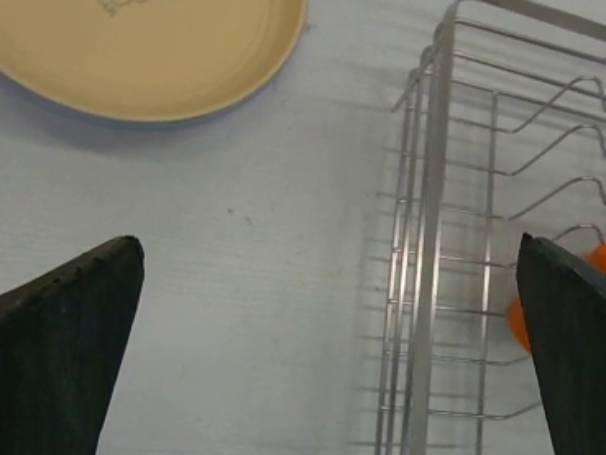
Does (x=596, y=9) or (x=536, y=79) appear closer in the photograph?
(x=536, y=79)

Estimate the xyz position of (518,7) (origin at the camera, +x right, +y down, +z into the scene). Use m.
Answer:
(0.160, -0.164, 0.454)

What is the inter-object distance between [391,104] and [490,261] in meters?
0.124

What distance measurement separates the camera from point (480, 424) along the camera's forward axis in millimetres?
400

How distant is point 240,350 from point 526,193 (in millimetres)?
222

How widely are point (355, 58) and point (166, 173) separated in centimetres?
14.5

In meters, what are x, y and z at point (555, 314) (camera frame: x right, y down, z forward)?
(0.047, 0.016, 0.117)

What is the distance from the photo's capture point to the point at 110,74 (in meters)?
0.340

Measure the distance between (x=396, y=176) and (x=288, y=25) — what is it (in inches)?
4.64

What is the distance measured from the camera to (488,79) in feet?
1.454

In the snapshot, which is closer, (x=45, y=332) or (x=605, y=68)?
(x=45, y=332)

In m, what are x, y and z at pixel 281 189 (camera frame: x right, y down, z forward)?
(-0.012, -0.023, 0.388)

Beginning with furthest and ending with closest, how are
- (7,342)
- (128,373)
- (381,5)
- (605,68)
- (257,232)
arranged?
(605,68) > (381,5) > (257,232) > (128,373) > (7,342)

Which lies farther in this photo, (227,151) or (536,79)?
(536,79)

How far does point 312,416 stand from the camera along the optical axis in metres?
0.374

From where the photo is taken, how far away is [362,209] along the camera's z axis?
40.0 centimetres

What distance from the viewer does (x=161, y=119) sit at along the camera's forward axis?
0.322m

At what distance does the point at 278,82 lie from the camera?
39.7cm

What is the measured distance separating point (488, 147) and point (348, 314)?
0.154 metres

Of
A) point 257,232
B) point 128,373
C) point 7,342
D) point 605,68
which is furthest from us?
point 605,68

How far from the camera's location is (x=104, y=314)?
13.2cm

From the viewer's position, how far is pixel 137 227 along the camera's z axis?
36.1cm

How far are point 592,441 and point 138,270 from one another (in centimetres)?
10.1
